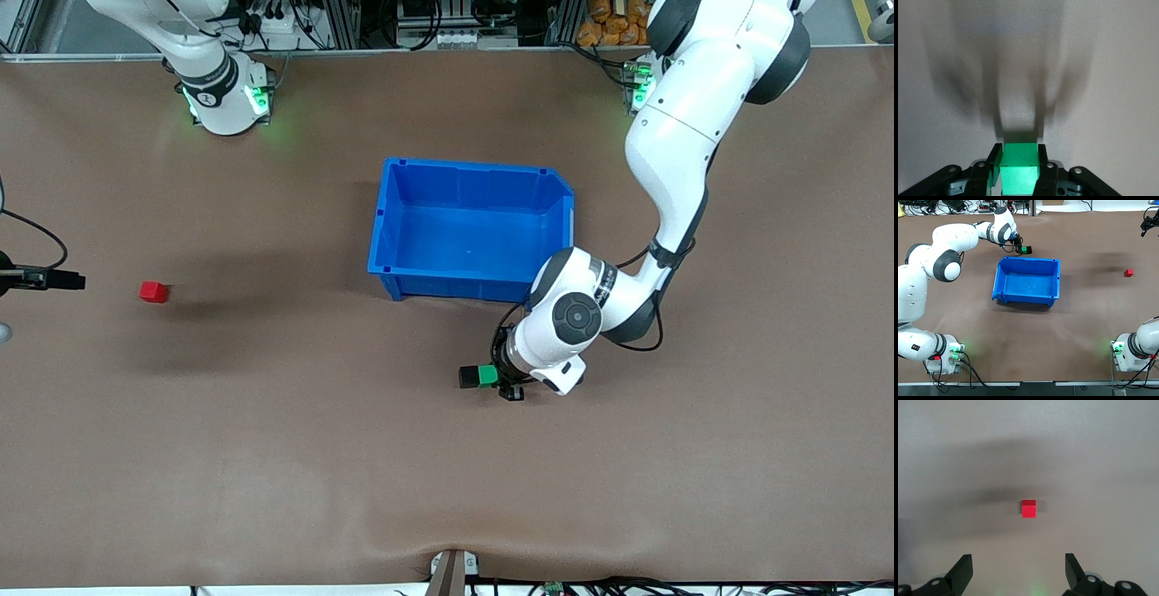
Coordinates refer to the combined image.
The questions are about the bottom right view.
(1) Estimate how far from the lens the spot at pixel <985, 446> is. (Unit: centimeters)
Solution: It's roughly 36.2 centimeters from the lens.
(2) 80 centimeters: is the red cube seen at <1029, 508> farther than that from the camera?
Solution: no
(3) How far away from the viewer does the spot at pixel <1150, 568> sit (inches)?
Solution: Its depth is about 20.3 inches.
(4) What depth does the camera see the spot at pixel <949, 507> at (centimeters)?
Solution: I'd say 42.7 centimeters.
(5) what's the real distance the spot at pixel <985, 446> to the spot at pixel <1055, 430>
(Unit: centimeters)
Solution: Close to 16.4 centimeters.
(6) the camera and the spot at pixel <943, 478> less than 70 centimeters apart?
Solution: yes
